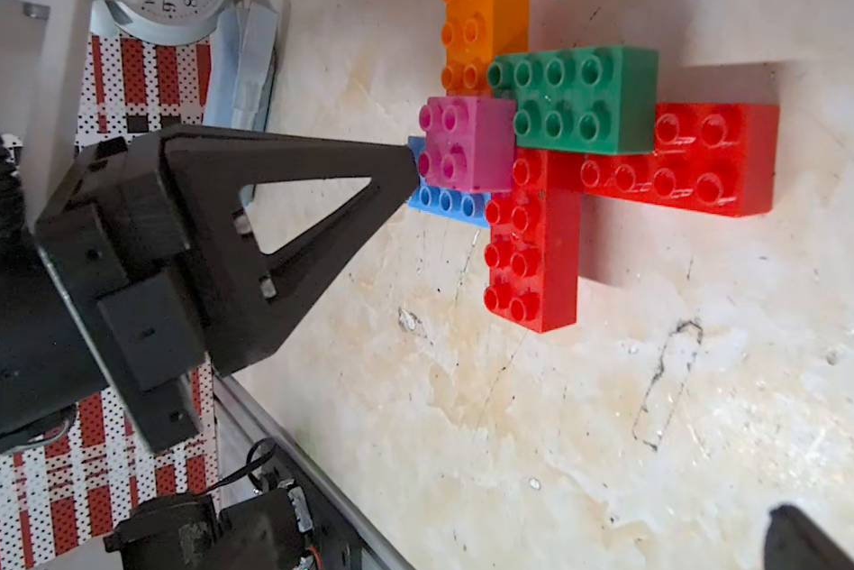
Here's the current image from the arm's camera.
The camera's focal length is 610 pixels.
- Is the pink square's width under 14 millimeters?
(A) Yes
(B) No
- (B)
